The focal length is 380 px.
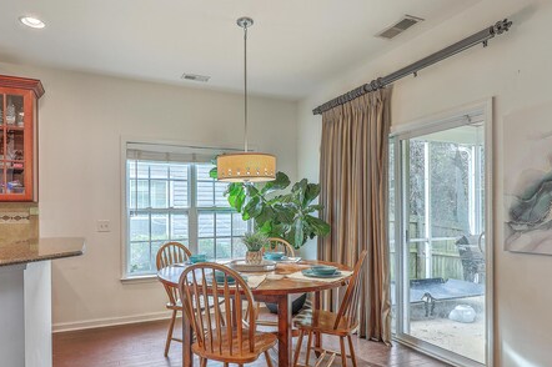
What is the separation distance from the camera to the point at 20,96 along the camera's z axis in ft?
11.2

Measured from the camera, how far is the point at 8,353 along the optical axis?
57.3 inches

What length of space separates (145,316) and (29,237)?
1.51 metres

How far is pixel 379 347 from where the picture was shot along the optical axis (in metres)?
3.51

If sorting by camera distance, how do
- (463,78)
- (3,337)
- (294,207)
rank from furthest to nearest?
(294,207) → (463,78) → (3,337)

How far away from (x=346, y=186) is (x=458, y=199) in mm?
1129

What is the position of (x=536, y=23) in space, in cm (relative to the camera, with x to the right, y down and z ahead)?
(166, -102, 269)

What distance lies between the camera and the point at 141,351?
10.7ft

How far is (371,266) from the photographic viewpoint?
3.70m

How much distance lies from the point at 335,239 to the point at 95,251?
8.70ft

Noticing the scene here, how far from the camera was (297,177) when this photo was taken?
534 cm

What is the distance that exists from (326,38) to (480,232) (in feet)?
6.76

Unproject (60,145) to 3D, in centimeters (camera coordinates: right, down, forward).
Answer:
(-230, -40, 389)

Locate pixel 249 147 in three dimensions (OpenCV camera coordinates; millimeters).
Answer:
(-371, -456, 5020)

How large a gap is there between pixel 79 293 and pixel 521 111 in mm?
4241

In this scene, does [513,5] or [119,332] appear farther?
[119,332]

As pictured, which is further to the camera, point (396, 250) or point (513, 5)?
point (396, 250)

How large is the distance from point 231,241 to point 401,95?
268 cm

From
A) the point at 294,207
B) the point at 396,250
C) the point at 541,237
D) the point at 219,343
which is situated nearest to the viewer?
the point at 219,343

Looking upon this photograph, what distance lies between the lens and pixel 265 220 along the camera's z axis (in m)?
4.33

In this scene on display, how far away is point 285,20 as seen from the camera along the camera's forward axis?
3.14 metres

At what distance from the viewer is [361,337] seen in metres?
3.74
